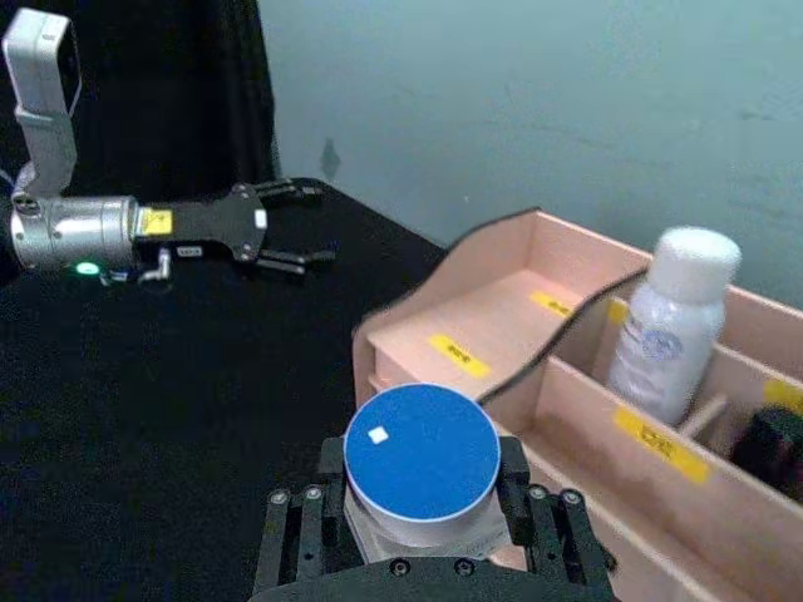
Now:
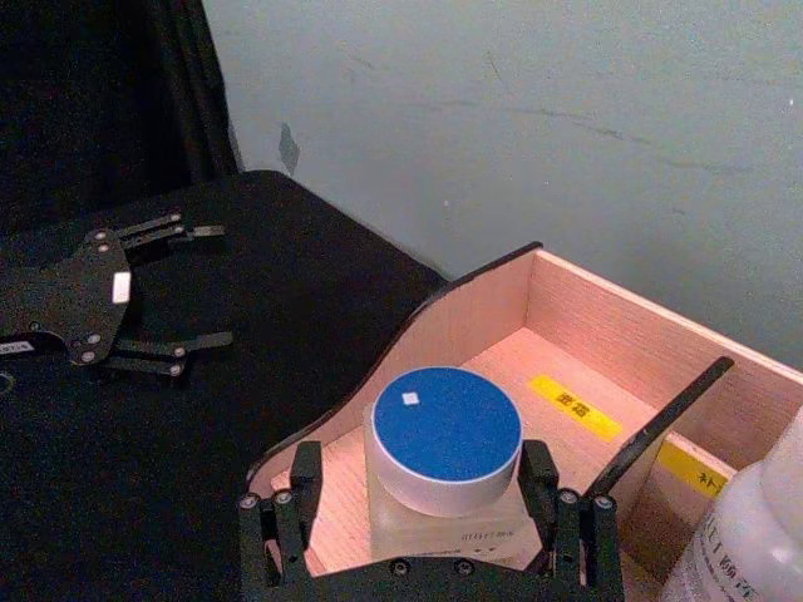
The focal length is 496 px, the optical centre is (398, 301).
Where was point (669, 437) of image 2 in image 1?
[612, 299]
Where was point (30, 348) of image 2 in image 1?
[200, 253]
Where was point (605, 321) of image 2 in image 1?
[579, 255]
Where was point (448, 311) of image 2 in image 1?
[479, 242]
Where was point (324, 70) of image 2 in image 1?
[371, 96]
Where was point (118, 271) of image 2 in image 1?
[257, 209]
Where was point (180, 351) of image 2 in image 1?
[301, 260]
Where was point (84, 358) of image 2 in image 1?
[242, 257]
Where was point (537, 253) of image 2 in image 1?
[537, 214]
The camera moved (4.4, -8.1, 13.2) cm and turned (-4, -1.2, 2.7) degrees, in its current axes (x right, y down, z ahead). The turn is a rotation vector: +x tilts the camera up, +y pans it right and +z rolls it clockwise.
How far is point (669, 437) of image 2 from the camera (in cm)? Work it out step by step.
Same point in image 1: (612, 299)
Lens distortion: small
Corrected for the turn = (612, 299) rotated by (4, 1.2, -2.7) degrees = (624, 254)
Disparity in y = 254 - 437 = -183 px
Pixels from centre = 254 - 301 = -47 px
Depth = (focal length * move down - pixels from centre * move ahead) / disparity = (496 * (-8.1) - (-47) * 13.2) / (-183) = (-4017.6 - (-620.4)) / (-183) = -3397.2 / (-183) = 18.6 cm
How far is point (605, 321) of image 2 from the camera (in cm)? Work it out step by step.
Same point in image 1: (579, 255)
Lens distortion: small
Corrected for the turn = (579, 255) rotated by (4, 1.2, -2.7) degrees = (589, 210)
Disparity in y = 210 - 321 = -111 px
Pixels from centre = 210 - 301 = -91 px
Depth = (focal length * move down - pixels from centre * move ahead) / disparity = (496 * (-8.1) - (-91) * 13.2) / (-111) = (-4017.6 - (-1201.2)) / (-111) = -2816.4 / (-111) = 25.4 cm
